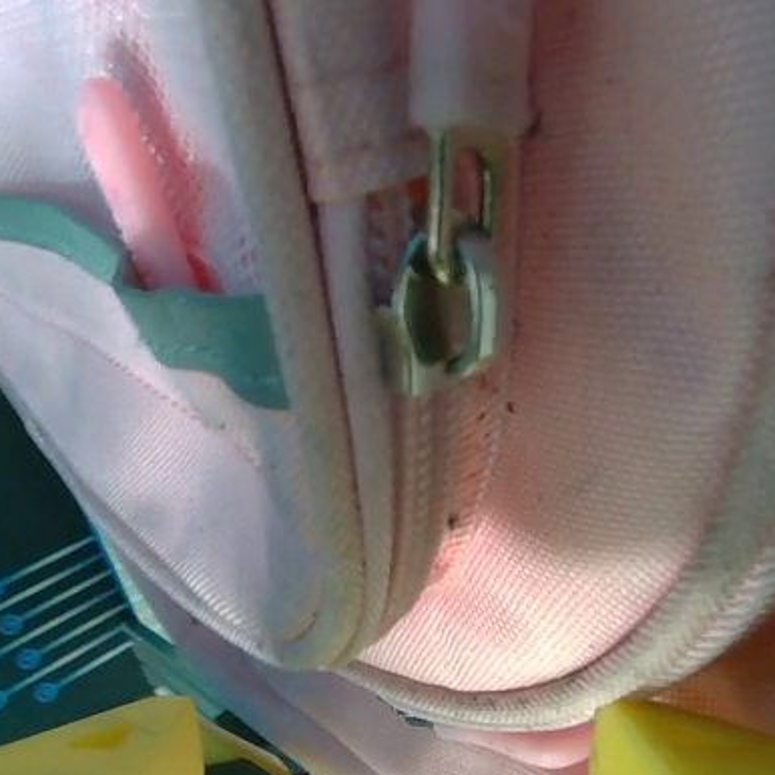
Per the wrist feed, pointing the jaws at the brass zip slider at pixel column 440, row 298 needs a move up.
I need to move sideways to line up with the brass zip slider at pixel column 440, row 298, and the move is 0.4 centimeters to the right.
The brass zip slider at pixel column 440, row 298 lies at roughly 6.7 centimeters from the camera.
